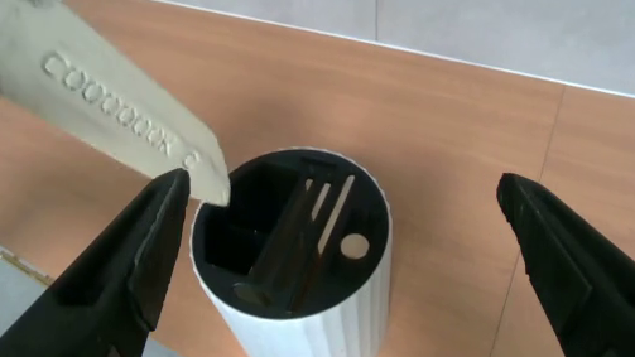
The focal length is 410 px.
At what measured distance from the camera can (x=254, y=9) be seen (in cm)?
83.0

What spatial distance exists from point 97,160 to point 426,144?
0.509 m

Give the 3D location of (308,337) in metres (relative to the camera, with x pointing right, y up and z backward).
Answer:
(-0.006, -0.106, -0.271)

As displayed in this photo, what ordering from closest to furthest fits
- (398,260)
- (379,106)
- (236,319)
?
(236,319) < (398,260) < (379,106)

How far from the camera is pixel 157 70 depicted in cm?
79.0

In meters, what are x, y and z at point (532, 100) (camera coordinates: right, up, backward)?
(0.321, 0.117, -0.616)

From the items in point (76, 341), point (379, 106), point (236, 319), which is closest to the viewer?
point (76, 341)

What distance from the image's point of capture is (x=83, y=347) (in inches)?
2.57

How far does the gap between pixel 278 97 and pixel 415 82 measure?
0.228 m

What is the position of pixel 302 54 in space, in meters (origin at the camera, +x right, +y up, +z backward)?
(-0.028, 0.229, -0.767)

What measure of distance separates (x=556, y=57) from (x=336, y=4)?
14.34 inches

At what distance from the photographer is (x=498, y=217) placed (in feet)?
1.639

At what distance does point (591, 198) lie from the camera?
0.503 m

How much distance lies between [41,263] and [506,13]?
0.734 m

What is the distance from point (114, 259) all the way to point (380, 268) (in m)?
0.215

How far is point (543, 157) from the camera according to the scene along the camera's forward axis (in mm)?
550

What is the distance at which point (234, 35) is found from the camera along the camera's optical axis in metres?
0.839

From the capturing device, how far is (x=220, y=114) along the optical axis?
0.687m

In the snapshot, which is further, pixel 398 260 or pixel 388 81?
pixel 388 81

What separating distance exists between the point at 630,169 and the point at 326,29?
0.537 metres

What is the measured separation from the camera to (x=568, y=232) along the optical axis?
0.094m

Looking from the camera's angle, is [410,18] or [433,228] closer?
[433,228]
